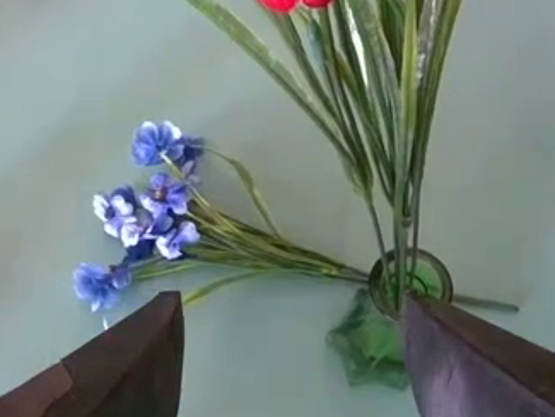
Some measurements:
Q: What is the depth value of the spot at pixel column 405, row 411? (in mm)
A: 348 mm
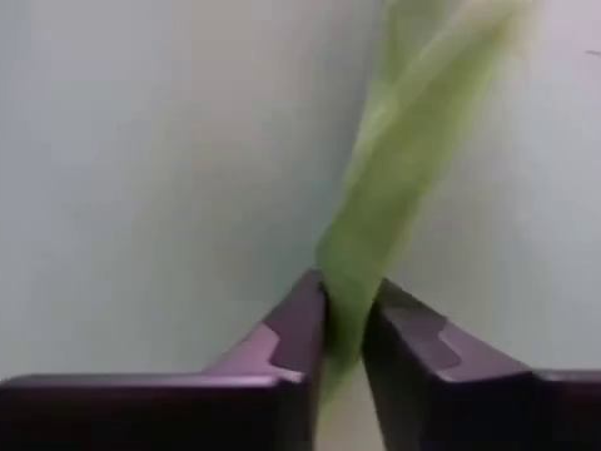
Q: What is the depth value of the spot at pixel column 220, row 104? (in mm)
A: 106 mm
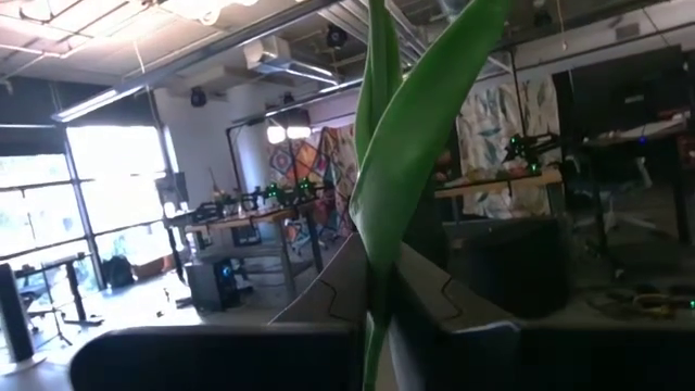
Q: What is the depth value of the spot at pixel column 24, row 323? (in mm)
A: 3065 mm
